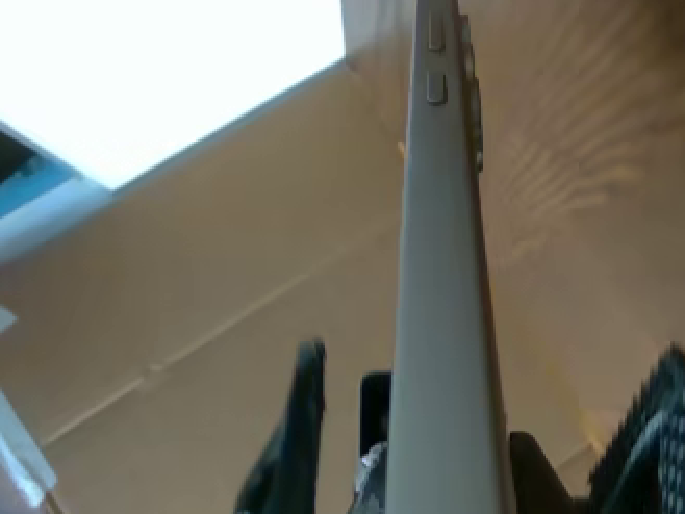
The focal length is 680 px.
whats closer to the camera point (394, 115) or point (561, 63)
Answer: point (561, 63)
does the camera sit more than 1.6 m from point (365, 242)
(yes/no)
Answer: no
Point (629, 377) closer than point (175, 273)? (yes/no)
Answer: yes
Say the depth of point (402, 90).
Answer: 0.728 m
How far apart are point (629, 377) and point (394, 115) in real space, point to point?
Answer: 0.415 m
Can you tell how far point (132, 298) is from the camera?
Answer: 0.848 m
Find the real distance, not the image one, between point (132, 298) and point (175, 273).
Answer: 0.058 m
